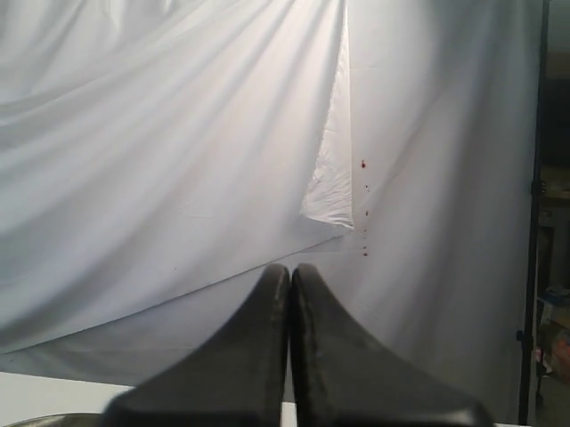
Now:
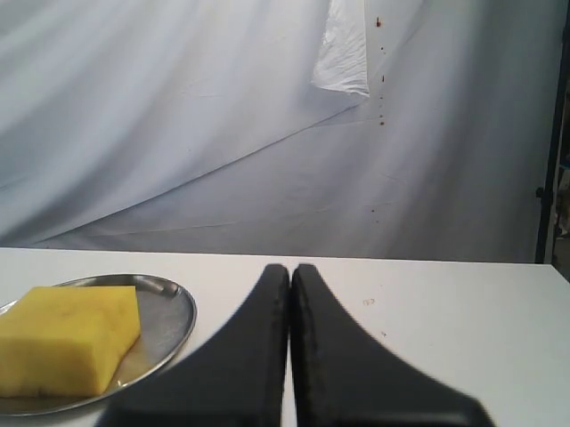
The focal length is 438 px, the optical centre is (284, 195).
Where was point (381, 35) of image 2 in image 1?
[366, 175]
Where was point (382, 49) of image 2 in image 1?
[367, 187]
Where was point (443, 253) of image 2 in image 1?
hidden
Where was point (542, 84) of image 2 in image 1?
[515, 231]
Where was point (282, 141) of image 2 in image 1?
[268, 265]
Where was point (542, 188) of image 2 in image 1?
[522, 331]
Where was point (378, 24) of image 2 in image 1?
[364, 165]
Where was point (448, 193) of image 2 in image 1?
[430, 330]
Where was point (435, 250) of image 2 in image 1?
hidden
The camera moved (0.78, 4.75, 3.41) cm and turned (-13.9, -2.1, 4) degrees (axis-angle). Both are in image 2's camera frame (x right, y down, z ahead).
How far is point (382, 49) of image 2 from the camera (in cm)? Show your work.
In image 1: (367, 187)
Lens distortion: small
Corrected for the turn = (367, 187) rotated by (13.9, 2.1, -4) degrees = (383, 71)
Parallax in y = 71 − 49 = 22 px
Pixels from centre = 71 − 195 = -124 px
Depth = (focal length × move down − pixels from centre × move ahead) / parallax = (438 × 4.75 − (-124) × 3.41) / 22 = (2080.5 − (-422.84)) / 22 = 2503.34 / 22 = 113.8 cm
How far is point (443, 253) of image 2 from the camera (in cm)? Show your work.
In image 1: hidden, so can't triangulate
Depth ≈ 128.7 cm
